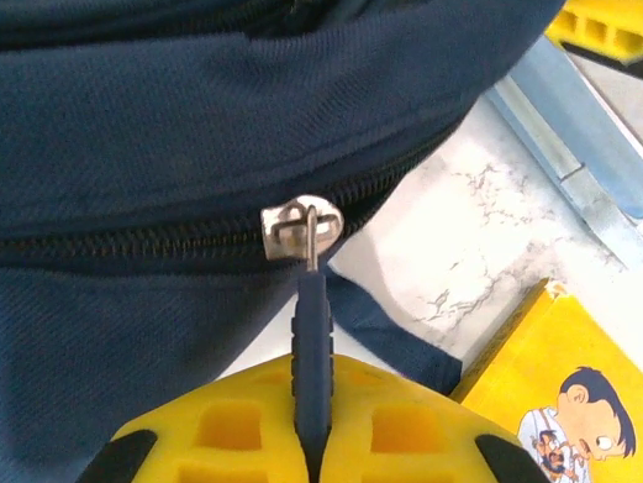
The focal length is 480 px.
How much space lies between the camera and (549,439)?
246 millimetres

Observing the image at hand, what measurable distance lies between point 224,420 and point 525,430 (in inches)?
8.54

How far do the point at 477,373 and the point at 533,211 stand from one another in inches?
5.60

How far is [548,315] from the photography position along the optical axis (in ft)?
0.928

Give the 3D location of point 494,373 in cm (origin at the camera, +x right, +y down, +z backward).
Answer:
(8.9, 6.8, -25.1)

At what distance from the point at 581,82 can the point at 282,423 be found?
39.6 centimetres

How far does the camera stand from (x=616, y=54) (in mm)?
179

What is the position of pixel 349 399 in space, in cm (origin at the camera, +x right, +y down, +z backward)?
(0.4, 2.4, -7.4)

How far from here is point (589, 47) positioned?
184 millimetres

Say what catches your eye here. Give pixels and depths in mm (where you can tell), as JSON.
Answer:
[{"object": "metal slider", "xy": [302, 232]}, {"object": "grey-blue pencil case", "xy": [583, 141], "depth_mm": 340}]

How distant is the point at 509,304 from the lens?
0.959ft

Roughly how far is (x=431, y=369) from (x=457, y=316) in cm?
4.1

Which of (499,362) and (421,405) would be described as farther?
(499,362)

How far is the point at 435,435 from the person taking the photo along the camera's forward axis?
0.067 m

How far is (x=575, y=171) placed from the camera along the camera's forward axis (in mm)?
338

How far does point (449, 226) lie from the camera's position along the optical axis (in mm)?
301

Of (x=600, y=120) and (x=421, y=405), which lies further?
(x=600, y=120)

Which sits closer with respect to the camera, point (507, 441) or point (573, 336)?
point (507, 441)
